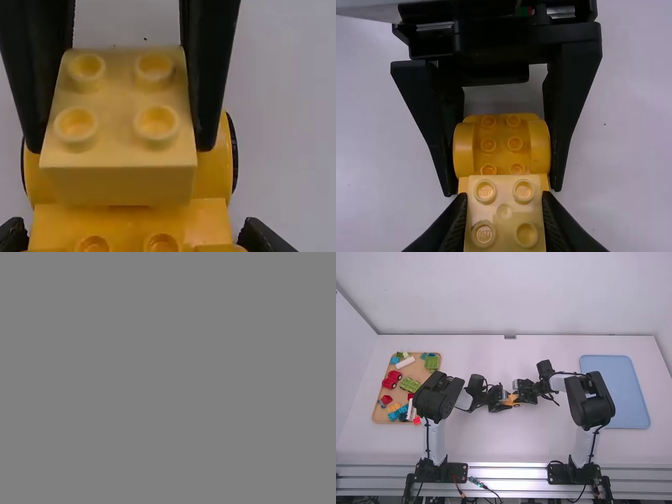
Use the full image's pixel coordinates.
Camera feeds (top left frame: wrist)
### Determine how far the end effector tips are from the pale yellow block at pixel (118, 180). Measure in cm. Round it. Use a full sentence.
The Euclidean distance from the gripper fingertips to the pale yellow block at pixel (118, 180) is 3cm.

